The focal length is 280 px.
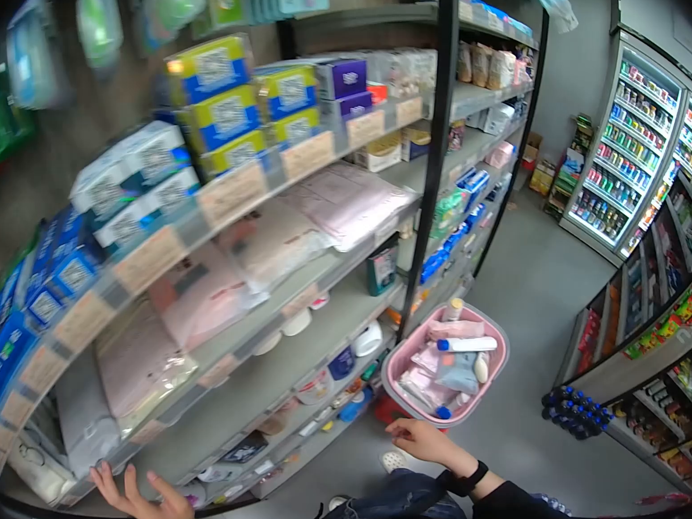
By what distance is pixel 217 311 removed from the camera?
301mm

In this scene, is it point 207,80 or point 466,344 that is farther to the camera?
point 466,344

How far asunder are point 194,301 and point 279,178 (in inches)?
7.50

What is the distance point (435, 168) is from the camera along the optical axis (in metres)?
0.389

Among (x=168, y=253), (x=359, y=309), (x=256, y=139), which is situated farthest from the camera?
(x=359, y=309)

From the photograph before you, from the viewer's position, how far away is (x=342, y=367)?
70.0 cm

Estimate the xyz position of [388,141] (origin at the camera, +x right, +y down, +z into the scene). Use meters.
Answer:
(0.082, -0.232, 0.498)

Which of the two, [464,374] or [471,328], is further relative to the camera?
[471,328]

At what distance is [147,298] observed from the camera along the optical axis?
0.314 m

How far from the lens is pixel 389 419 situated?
1.161 m

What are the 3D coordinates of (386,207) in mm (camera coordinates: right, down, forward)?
(63, -81, 418)

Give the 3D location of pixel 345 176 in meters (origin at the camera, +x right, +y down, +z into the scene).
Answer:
(-0.001, -0.151, 0.484)

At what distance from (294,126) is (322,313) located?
1.416 ft

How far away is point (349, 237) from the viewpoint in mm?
383

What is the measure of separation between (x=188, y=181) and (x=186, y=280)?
17.7 cm

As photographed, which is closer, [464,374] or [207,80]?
[207,80]

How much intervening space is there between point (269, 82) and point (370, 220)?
258mm

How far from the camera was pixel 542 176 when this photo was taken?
7.595 ft

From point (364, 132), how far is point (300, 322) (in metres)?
0.416

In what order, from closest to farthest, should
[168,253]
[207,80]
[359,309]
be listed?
[207,80]
[168,253]
[359,309]

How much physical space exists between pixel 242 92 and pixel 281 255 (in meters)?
0.221

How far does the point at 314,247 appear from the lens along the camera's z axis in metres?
0.372

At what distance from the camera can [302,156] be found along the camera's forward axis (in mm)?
225
